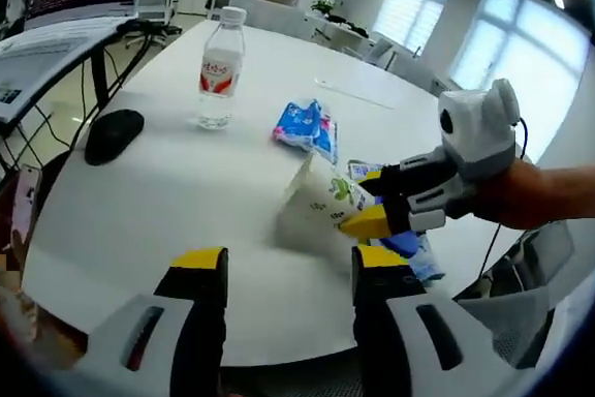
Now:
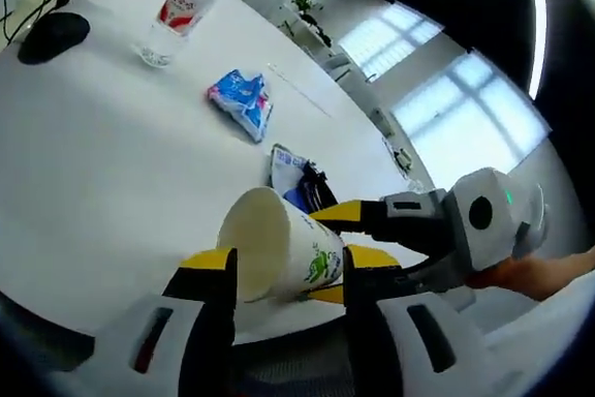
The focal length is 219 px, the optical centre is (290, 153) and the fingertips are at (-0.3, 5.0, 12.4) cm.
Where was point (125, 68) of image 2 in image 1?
[189, 140]
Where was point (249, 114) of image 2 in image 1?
[317, 141]
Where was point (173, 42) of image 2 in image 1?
[223, 104]
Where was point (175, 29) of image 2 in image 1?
[220, 93]
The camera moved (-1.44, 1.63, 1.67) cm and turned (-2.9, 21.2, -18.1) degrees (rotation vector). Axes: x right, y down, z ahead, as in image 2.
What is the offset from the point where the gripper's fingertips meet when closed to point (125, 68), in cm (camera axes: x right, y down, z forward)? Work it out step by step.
Same point in image 1: (189, 140)
Lens distortion: too large to triangulate
Depth by eye ~ 19.1 cm
Right of the camera ~ -19.8 cm
Down from the camera ~ -10.1 cm
From the fingertips = (right, down, depth) - fingertips = (-19.8, -10.1, 19.1) - (-0.3, 5.0, 12.4) = (-19.5, -15.1, 6.7) cm
Between the fingers? no
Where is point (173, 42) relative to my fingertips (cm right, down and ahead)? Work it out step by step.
Same point in image 1: (223, 104)
Lens distortion: too large to triangulate
Depth by eye ~ 21.4 cm
Right of the camera ~ -14.4 cm
Down from the camera ~ -13.5 cm
From the fingertips = (right, down, depth) - fingertips = (-14.4, -13.5, 21.4) - (-0.3, 5.0, 12.4) = (-14.1, -18.5, 9.0) cm
Between the fingers? no
